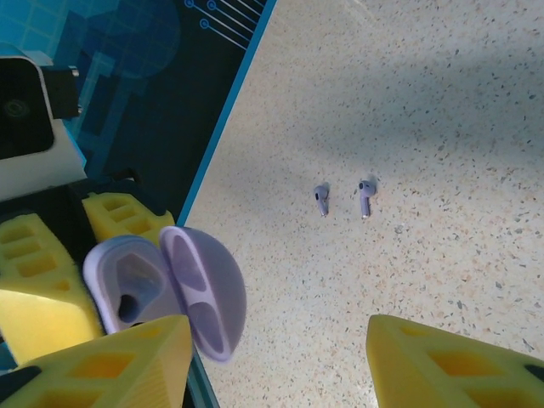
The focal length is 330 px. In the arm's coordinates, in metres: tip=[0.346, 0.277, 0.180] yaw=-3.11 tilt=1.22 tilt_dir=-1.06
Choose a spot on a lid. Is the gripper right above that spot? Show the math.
Lid: pixel (204, 292)
Where the gripper would land: (514, 362)
Gap right in the image ~ -0.014 m
Gap up in the image ~ 0.011 m
Image right, in the arm's axes = (cos(yaw), sin(yaw)) = (cos(-3.11), sin(-3.11)) = (-1.000, -0.032)
Image up, in the arm's axes = (-sin(yaw), cos(yaw)) = (0.032, -1.000)
Move = gap right * image right + gap up * image up = -0.014 * (-1.000, -0.032) + 0.011 * (0.032, -1.000) = (0.014, -0.011) m
Goal = tip + move = (0.346, 0.277) + (0.014, -0.011) = (0.360, 0.266) m
Length of the move = sqrt(0.014**2 + (-0.011)**2) = 0.018 m
Lined up (within 0.02 m)? 0.018 < 0.02, so yes
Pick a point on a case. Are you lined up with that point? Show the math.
Case: pixel (127, 290)
Where the gripper would land: (514, 362)
Gap right in the image ~ -0.030 m
Gap up in the image ~ 0.013 m
Image right, in the arm's axes = (cos(yaw), sin(yaw)) = (cos(-3.11), sin(-3.11)) = (-1.000, -0.032)
Image up, in the arm's axes = (-sin(yaw), cos(yaw)) = (0.032, -1.000)
Move = gap right * image right + gap up * image up = -0.030 * (-1.000, -0.032) + 0.013 * (0.032, -1.000) = (0.030, -0.012) m
Goal = tip + move = (0.346, 0.277) + (0.030, -0.012) = (0.376, 0.265) m
Length of the move = sqrt(0.030**2 + (-0.012)**2) = 0.032 m
Lined up (within 0.02 m)? 0.032 >= 0.02, so no
